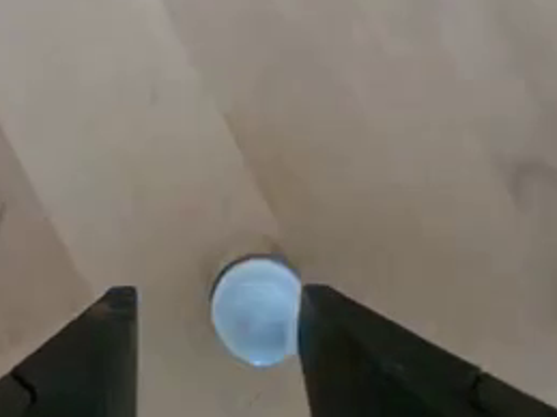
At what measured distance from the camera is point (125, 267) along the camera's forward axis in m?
0.16

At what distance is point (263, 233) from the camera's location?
162 millimetres

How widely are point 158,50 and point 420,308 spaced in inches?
3.30

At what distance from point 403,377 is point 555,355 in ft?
0.34

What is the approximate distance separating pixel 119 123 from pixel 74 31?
2.5 centimetres

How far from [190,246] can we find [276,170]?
2.6 centimetres

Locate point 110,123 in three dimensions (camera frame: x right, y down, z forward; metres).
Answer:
(-0.040, -0.020, 0.159)

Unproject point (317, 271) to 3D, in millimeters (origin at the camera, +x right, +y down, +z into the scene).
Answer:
(8, 14, 163)

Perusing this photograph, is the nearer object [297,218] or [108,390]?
[108,390]

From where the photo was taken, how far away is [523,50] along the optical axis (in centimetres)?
16.2

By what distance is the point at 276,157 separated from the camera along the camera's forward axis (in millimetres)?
161

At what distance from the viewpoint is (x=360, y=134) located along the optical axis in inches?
6.37

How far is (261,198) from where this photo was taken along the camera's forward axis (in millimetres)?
162

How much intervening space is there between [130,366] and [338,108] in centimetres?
9.2

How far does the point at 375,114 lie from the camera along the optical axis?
0.530ft

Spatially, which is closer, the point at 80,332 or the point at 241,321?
the point at 80,332

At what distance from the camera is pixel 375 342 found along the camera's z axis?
8.5cm

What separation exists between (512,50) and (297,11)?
0.155 feet

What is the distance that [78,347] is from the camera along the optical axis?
78mm

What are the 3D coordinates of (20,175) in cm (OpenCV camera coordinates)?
(-6.2, -0.8, 15.9)

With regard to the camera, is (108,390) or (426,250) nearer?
(108,390)
